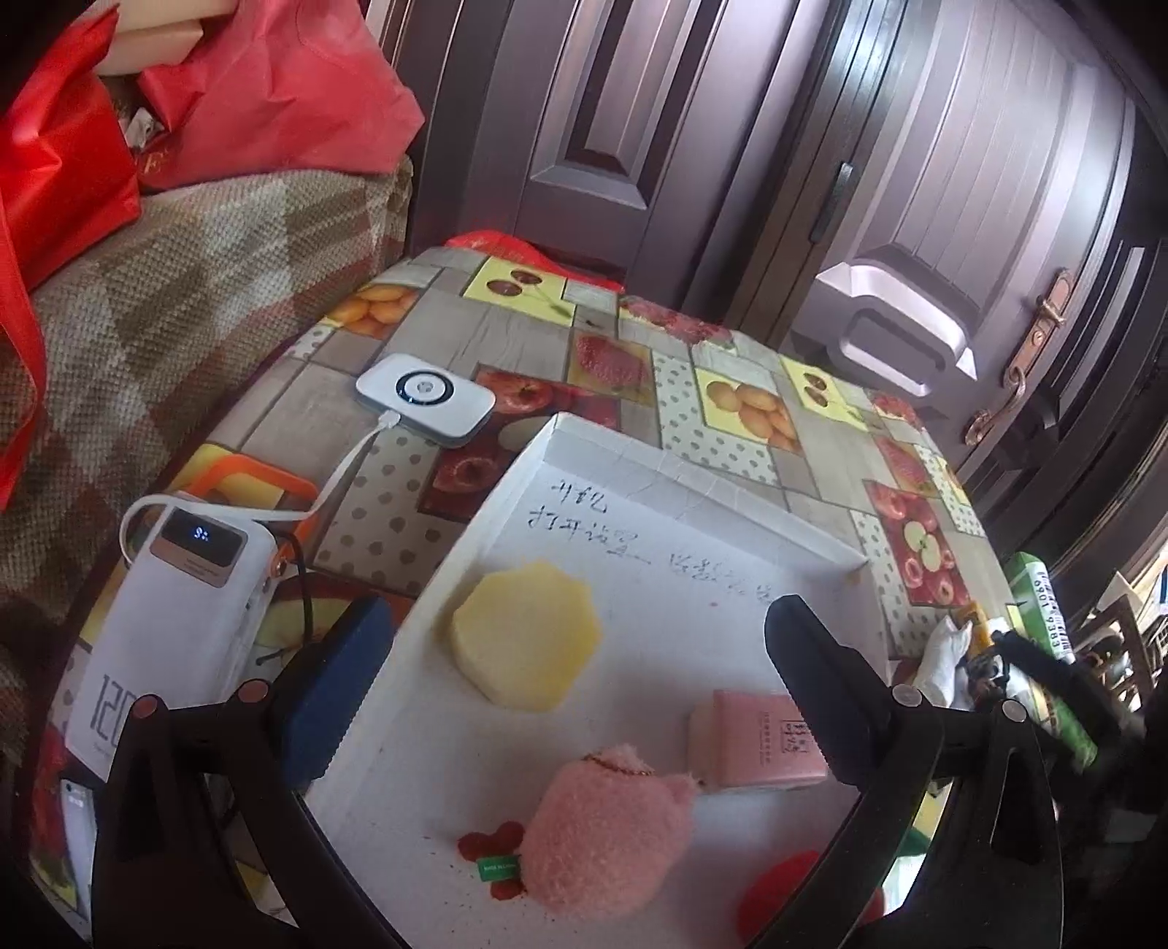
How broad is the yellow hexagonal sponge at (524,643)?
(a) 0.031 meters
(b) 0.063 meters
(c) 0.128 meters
(b)

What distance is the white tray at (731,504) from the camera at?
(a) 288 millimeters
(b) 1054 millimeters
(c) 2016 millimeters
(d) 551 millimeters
(a)

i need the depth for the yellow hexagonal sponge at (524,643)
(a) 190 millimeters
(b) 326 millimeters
(a)

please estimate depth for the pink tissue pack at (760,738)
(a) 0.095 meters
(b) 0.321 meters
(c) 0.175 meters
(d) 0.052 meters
(c)

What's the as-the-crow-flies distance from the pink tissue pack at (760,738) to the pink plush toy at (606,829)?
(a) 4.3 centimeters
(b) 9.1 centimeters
(b)

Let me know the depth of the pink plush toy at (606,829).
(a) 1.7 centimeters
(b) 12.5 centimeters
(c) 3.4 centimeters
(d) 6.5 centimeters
(b)

